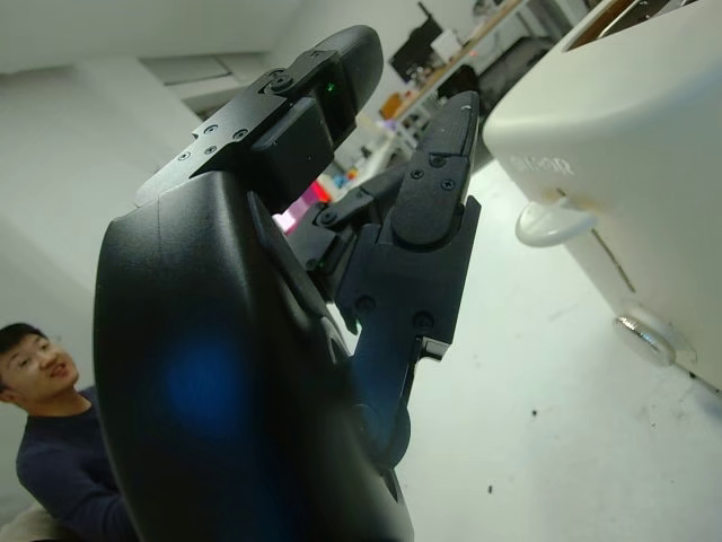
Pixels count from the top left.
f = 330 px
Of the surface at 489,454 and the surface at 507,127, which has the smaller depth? The surface at 507,127 is nearer the lens.
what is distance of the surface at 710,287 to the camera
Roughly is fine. About 12 cm.
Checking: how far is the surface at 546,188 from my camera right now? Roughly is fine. Estimated at 15 cm.
